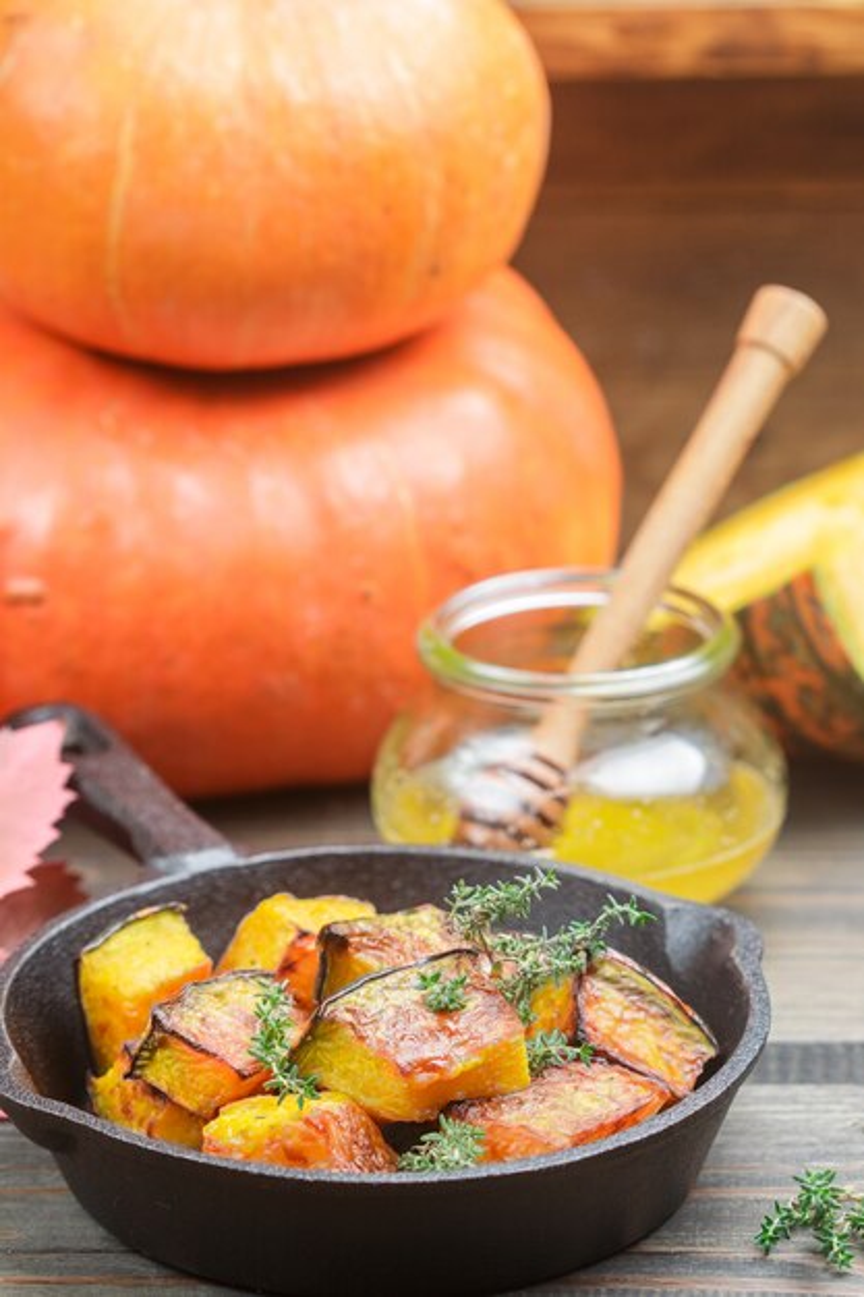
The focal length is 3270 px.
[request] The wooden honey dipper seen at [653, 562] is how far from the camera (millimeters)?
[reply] 767 mm
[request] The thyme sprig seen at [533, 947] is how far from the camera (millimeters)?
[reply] 613 mm
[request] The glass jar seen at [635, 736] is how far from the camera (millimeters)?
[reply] 755 mm
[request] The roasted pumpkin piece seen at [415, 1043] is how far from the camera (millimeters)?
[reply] 588 mm
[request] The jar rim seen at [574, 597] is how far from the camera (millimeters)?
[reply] 804 mm
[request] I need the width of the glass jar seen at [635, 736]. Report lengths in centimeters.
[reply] 8.7 cm
